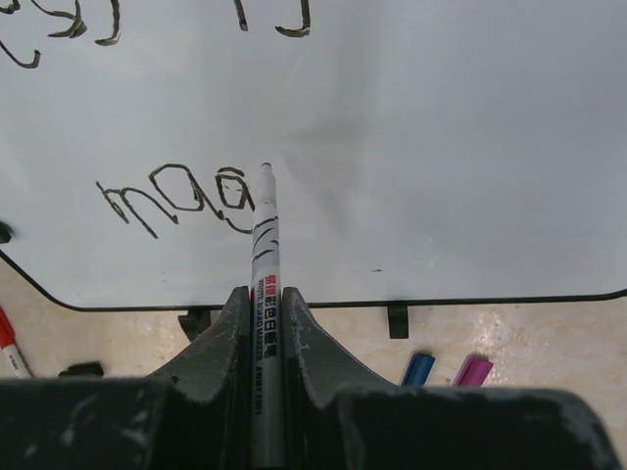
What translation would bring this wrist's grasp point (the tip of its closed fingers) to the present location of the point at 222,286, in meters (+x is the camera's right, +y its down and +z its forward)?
(-0.049, 0.015, 0.146)

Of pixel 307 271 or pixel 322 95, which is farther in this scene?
pixel 307 271

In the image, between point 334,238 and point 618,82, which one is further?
point 334,238

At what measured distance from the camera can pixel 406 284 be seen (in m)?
0.28

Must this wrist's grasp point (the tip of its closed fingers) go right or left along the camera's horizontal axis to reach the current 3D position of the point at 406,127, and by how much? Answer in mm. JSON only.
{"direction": "right", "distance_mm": 55}

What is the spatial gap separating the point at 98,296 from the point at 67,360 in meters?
0.10

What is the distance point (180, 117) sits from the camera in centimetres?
19.1

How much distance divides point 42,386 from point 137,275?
280mm

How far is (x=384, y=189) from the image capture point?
21.7 cm

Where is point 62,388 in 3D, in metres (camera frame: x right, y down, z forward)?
(-0.021, 0.013, 0.033)

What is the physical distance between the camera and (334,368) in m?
0.08

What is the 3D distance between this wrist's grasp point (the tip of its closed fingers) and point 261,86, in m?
0.09

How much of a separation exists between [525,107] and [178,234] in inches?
7.59

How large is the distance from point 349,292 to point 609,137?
16.4cm

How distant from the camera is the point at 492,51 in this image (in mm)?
162

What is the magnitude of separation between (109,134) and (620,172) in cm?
24.1

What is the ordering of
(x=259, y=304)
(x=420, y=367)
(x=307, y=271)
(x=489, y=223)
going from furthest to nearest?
(x=420, y=367), (x=307, y=271), (x=489, y=223), (x=259, y=304)

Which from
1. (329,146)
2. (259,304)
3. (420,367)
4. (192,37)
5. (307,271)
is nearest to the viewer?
(259,304)

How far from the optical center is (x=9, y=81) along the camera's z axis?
182 mm

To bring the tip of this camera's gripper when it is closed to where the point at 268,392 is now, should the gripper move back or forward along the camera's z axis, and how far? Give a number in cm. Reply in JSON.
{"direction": "back", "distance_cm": 5.5}

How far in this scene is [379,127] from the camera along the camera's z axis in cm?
19.0

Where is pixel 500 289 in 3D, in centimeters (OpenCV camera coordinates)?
(11.6, 3.4, 27.3)

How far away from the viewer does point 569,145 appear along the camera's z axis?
191 mm

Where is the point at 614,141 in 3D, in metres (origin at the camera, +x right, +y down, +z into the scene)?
(0.128, -0.040, 0.189)

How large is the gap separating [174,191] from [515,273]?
0.20 m

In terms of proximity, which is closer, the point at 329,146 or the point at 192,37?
the point at 192,37

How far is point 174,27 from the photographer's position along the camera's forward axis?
0.528 ft
